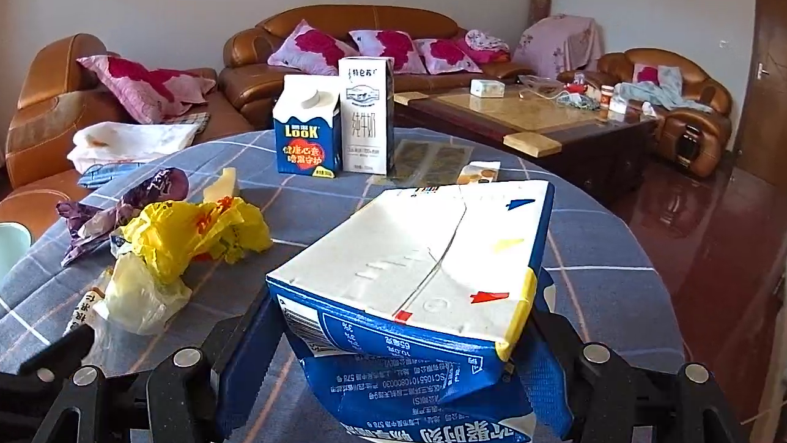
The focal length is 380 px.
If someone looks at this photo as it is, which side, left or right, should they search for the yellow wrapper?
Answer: Left.
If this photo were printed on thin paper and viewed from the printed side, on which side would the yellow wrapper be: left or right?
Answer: Left.
